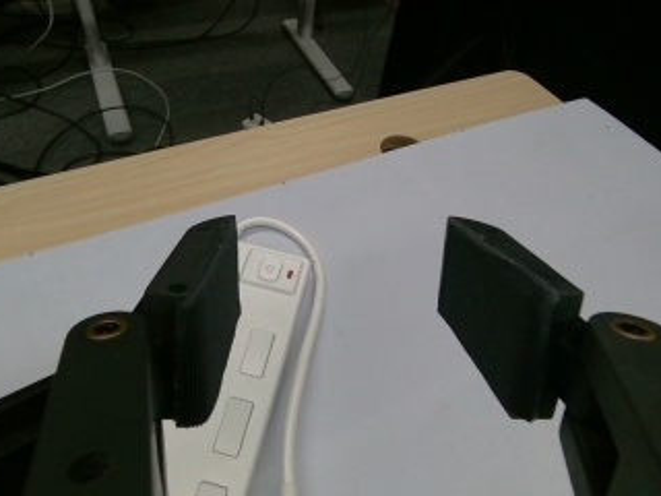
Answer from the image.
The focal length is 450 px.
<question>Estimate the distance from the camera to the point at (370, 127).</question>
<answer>47.6cm</answer>
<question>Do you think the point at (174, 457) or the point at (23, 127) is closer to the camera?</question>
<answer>the point at (174, 457)</answer>
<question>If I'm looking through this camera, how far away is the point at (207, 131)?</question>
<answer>139.2cm</answer>
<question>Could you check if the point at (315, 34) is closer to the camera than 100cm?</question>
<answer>no</answer>
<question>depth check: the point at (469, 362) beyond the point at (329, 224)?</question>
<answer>no</answer>
